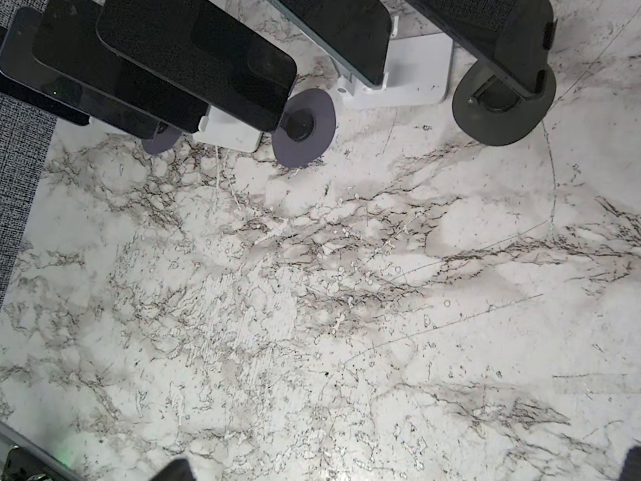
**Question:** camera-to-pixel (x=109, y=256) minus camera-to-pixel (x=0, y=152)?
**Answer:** -172 mm.

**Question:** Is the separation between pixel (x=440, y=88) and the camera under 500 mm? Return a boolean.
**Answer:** True

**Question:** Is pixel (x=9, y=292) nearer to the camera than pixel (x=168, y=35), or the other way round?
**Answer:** Pixel (x=168, y=35).

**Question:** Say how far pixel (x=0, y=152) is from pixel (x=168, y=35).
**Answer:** 572 mm.

